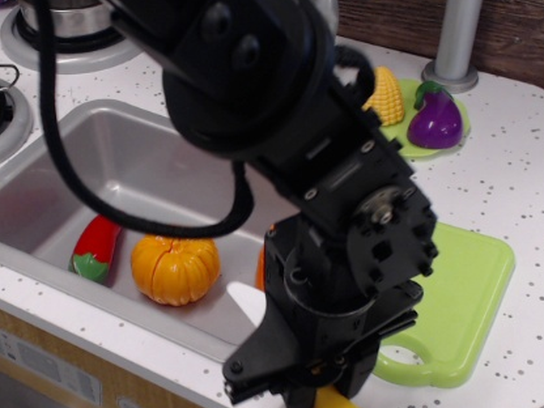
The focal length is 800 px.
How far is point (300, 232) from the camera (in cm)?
31.2
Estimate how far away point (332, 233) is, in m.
0.30
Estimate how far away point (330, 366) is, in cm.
42.0
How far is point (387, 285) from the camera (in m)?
0.31
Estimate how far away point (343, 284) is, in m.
0.31
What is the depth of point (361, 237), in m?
0.27
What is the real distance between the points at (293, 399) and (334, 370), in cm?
5.0
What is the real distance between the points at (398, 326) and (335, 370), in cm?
4.4
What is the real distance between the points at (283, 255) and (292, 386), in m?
0.07
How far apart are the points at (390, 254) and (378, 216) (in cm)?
2.6
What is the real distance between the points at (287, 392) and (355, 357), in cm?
3.8
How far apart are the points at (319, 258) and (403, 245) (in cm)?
3.3
